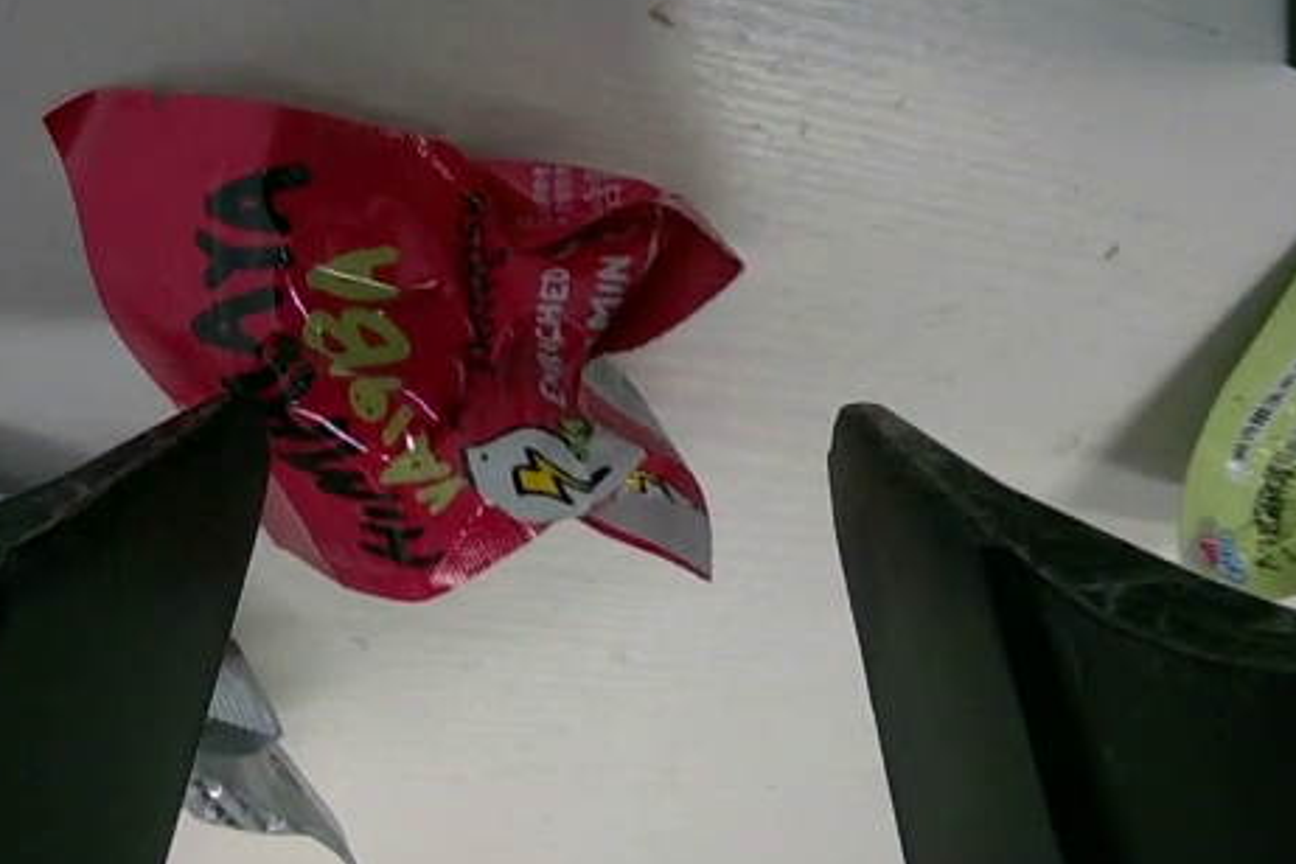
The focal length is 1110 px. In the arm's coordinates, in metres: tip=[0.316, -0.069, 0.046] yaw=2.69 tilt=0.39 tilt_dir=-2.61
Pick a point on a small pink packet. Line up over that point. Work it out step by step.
Small pink packet: at (394, 349)
Spot straight below the gripper: (542, 425)
Error right in the image: about -0.018 m
Error up in the image: about 0.012 m
Image right, in the arm's axes = (cos(yaw), sin(yaw)) = (cos(2.69), sin(2.69)) = (-0.900, 0.436)
Image up, in the arm's axes = (-sin(yaw), cos(yaw)) = (-0.436, -0.900)
Move = error right * image right + error up * image up = -0.018 * (-0.900, 0.436) + 0.012 * (-0.436, -0.900) = (0.011, -0.019) m
Target = tip + move = (0.316, -0.069) + (0.011, -0.019) = (0.327, -0.088) m
Length of the move = sqrt(0.011^2 + (-0.019)^2) = 0.022 m
Lined up to begin with (within 0.02 m)? 0.022 >= 0.02, so no
